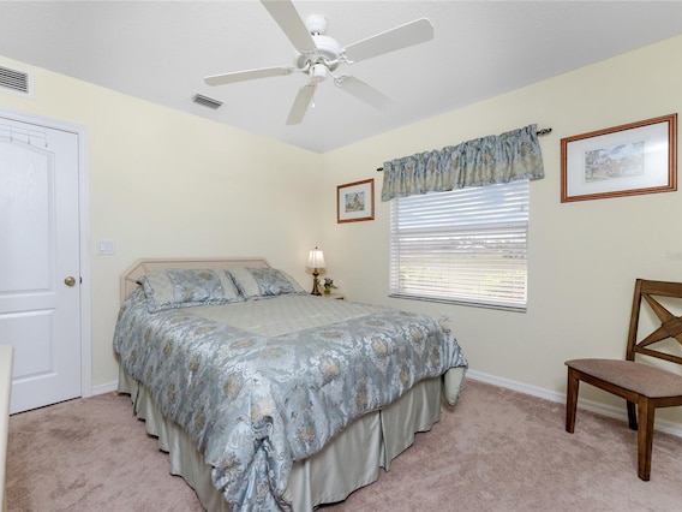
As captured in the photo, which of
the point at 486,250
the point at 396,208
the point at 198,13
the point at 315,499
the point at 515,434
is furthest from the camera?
the point at 396,208

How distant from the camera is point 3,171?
2164 millimetres

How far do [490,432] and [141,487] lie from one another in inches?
78.0

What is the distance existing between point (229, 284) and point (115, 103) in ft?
5.62

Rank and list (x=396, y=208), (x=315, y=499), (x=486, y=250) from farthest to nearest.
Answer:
(x=396, y=208), (x=486, y=250), (x=315, y=499)

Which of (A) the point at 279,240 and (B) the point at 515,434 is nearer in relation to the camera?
(B) the point at 515,434

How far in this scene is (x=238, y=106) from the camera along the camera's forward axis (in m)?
2.94

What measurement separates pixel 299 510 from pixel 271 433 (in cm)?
45

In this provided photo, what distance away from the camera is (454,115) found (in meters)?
3.13

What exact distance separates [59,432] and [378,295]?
9.36 feet

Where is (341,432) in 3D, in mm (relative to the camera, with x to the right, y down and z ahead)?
(-1, 809, 1553)

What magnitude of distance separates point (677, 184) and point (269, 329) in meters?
2.60

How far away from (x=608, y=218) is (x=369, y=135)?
7.48 ft

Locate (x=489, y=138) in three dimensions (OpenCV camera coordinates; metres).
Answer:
(1.23, -0.98, 2.89)

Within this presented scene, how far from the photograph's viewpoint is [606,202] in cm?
241

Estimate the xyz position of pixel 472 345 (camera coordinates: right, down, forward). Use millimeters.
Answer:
(1170, 802, 3087)

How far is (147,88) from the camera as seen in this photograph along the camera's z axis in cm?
258

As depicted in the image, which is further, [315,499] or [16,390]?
[16,390]

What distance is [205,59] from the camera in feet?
7.26

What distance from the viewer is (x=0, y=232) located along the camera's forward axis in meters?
2.16

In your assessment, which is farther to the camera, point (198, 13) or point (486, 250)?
point (486, 250)

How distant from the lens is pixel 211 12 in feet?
5.91

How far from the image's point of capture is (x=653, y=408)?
5.64 ft
